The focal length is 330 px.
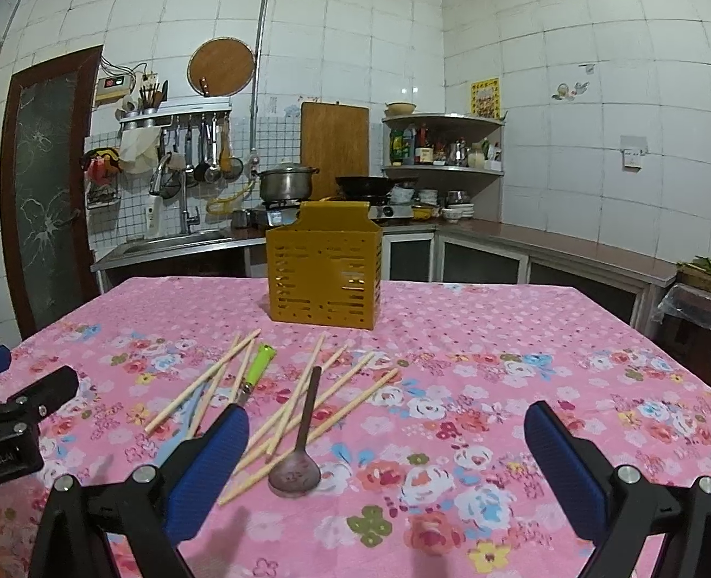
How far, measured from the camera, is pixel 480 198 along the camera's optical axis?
2.000m

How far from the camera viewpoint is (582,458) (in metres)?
0.062

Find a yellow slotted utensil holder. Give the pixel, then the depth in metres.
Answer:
(324,281), 0.445 metres

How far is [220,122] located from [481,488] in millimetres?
1795

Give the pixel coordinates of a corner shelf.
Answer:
(447, 170)

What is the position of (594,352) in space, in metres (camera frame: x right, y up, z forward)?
(0.313, -0.081, 0.352)

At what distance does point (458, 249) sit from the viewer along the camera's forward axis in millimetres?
1493

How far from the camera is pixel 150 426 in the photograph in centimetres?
22.8

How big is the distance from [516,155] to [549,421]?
6.575 ft

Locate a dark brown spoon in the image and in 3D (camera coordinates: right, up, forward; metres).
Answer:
[297, 471], at (-0.042, -0.124, 0.202)

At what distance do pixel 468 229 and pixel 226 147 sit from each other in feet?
4.165

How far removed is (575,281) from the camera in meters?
1.006

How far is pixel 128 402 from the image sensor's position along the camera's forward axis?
10.56 inches

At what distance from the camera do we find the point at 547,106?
4.642 feet

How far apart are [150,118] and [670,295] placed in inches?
88.09

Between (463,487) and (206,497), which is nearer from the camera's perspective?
(206,497)

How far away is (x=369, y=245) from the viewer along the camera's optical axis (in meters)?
0.421

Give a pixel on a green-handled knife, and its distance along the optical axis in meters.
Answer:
(259, 361), 0.345 meters

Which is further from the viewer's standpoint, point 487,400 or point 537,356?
point 537,356

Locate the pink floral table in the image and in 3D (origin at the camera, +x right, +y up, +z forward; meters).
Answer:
[547,373], at (0.213, -0.093, 0.321)

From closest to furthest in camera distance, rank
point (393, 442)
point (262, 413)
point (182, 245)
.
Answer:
point (393, 442), point (262, 413), point (182, 245)

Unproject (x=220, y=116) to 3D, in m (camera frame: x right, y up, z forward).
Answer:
(-0.705, 0.878, 1.449)
